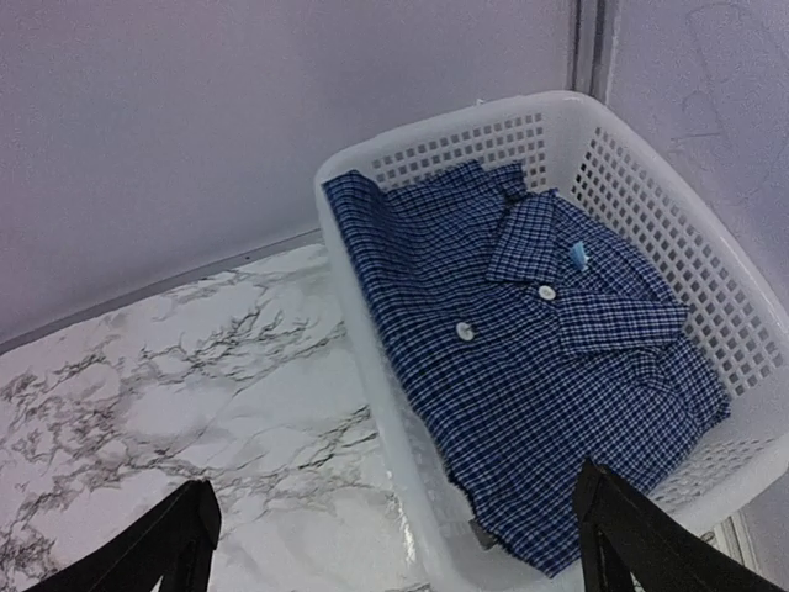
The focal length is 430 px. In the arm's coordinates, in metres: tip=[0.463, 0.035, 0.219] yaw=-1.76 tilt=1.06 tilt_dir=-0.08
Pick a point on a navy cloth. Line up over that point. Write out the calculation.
Navy cloth: pixel (527, 382)
Going straight down, the gripper lands at: (429, 527)
Error right in the picture ~ 0.060 m
Error up in the picture ~ 0.082 m
Picture right, in the arm's axes = (cos(yaw), sin(yaw)) = (cos(-1.76), sin(-1.76)) = (-0.188, -0.982)
Picture up, in the arm's axes = (-sin(yaw), cos(yaw)) = (0.982, -0.188)
Move = error right * picture right + error up * picture up = 0.060 * (-0.188, -0.982) + 0.082 * (0.982, -0.188) = (0.069, -0.074) m
Goal = tip + move = (0.463, 0.035) + (0.069, -0.074) = (0.532, -0.039) m
Length of the move = sqrt(0.069**2 + (-0.074)**2) = 0.101 m
Lined up already (within 0.02 m)? 0.101 >= 0.02, so no
